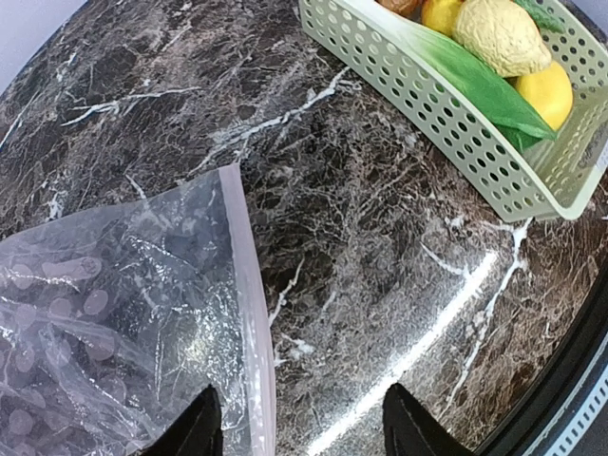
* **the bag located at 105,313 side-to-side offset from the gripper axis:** left by 17.5 cm
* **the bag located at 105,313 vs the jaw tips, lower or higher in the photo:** higher
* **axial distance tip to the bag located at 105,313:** 13.8 cm
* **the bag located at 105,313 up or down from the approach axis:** down
